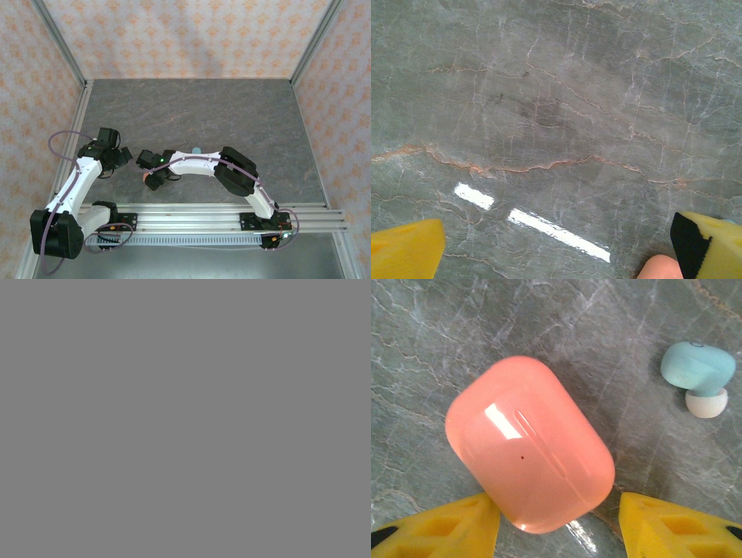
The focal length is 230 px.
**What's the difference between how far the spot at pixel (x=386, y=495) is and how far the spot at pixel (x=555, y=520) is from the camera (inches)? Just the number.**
1.1

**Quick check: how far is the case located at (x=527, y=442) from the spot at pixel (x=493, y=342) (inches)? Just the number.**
1.7

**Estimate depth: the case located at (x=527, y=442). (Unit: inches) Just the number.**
2.9

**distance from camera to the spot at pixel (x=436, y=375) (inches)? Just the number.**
3.7

